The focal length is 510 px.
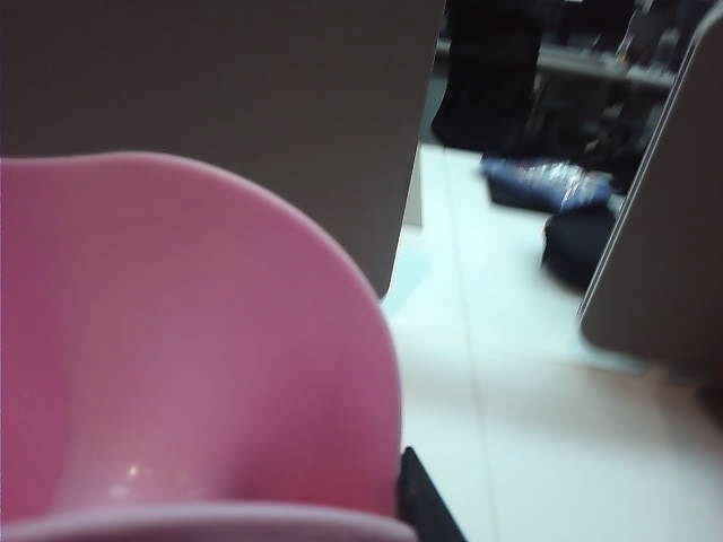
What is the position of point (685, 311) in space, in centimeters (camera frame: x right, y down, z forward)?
(30.6, 4.0, 49.8)

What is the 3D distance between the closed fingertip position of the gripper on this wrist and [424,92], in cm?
37.7

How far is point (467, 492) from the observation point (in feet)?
1.290

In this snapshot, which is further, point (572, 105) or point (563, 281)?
point (572, 105)

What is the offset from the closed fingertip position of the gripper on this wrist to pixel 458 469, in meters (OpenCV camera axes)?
(0.081, 0.122, 0.315)

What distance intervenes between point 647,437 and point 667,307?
12.4 cm

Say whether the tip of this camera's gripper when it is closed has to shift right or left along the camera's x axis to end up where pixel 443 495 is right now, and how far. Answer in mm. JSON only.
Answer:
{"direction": "right", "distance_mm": 66}

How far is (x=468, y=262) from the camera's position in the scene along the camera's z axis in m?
0.720

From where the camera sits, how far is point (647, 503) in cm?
40.9

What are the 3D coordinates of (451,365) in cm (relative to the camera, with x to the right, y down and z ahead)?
(8.4, 9.7, 52.0)

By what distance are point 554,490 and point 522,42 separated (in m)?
2.230

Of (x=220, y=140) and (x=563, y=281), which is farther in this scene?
(x=563, y=281)

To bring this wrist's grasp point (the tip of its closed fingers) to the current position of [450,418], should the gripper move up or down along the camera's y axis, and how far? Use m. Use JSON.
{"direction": "down", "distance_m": 0.095}

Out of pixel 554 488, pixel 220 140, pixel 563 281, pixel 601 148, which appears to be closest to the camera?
pixel 554 488

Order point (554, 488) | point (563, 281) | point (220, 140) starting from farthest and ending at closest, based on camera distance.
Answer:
1. point (563, 281)
2. point (220, 140)
3. point (554, 488)

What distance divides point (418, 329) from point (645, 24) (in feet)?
11.116

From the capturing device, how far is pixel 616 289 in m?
0.498

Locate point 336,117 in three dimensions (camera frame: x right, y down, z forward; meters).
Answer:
(-0.027, -0.129, 0.438)

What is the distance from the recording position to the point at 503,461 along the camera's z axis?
42.4 cm

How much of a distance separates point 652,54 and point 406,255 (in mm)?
3143

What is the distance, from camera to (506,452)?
1.421ft

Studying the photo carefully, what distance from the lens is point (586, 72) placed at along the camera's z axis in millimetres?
2957

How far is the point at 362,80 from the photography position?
1.381 feet

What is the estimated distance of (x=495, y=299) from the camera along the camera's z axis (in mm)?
642

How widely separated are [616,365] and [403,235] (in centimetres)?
33.7

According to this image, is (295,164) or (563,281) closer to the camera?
(295,164)

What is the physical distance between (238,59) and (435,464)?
0.365 m
